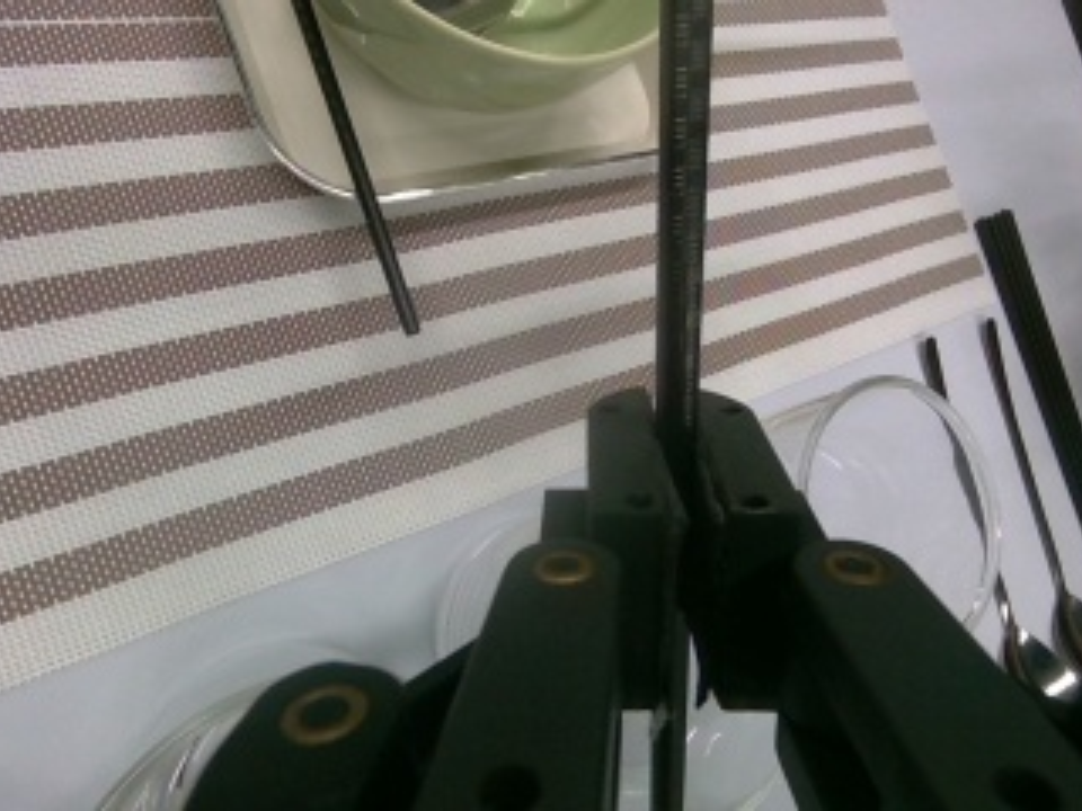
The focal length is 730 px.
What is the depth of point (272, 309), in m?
0.208
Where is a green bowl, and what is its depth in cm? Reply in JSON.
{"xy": [515, 65], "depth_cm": 18.3}
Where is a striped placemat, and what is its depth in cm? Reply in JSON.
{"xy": [170, 427], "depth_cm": 19.2}
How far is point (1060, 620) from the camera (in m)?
0.338
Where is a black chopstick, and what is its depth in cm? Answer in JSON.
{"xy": [410, 322], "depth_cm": 20.2}
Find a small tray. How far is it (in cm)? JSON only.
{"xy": [441, 150], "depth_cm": 23.5}
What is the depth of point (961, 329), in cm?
34.5
